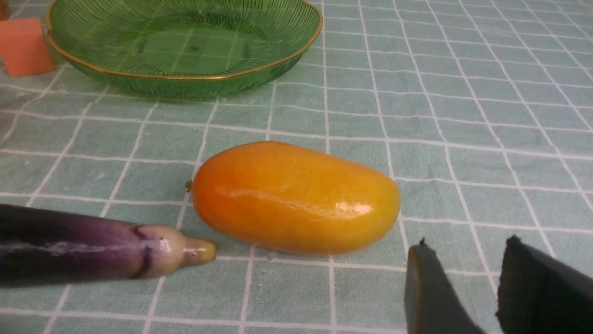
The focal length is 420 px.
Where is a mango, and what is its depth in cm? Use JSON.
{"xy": [299, 202], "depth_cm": 21.1}
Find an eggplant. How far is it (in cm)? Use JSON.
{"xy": [62, 247], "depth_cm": 18.5}
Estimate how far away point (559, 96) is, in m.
0.408
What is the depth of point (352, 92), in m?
0.388
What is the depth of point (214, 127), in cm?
33.2
